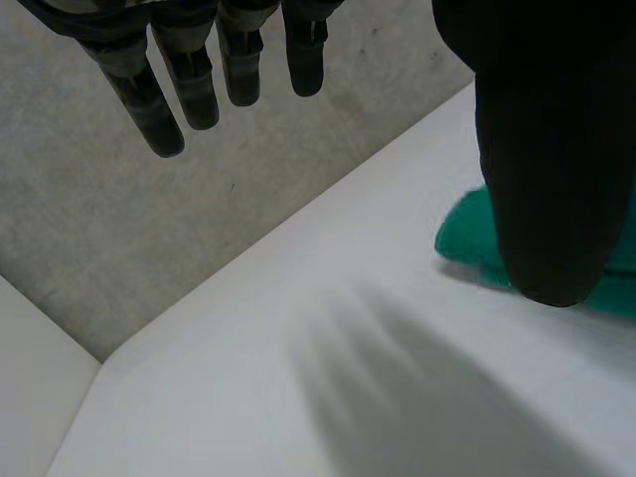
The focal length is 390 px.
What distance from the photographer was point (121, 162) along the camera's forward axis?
59.7 cm

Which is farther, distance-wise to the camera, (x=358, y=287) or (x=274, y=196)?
(x=274, y=196)

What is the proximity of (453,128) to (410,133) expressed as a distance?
0.372 feet

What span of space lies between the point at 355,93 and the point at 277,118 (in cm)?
14.0

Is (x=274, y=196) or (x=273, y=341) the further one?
(x=274, y=196)

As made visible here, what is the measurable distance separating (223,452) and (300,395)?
0.226 feet

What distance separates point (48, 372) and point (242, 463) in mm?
430

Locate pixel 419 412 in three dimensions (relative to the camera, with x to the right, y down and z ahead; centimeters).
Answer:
(5.5, 9.4, 21.3)

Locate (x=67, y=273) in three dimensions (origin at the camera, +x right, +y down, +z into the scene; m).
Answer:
(-0.401, 0.051, 0.616)

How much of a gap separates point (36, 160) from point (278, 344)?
0.48 metres

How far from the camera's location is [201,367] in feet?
1.34

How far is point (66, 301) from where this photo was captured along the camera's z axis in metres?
0.62

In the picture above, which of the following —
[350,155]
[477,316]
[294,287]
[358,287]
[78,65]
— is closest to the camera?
[477,316]

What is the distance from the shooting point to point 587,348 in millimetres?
185

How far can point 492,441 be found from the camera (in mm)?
177

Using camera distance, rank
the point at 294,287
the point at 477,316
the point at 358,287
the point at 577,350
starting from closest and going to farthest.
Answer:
1. the point at 577,350
2. the point at 477,316
3. the point at 358,287
4. the point at 294,287

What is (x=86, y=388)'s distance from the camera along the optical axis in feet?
1.89

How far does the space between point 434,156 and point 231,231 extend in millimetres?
352

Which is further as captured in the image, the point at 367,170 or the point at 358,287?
the point at 367,170

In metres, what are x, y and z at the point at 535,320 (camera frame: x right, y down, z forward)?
(0.121, 0.044, 0.217)

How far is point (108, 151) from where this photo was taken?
588mm

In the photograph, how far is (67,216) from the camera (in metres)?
0.60

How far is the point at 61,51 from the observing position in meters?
0.54
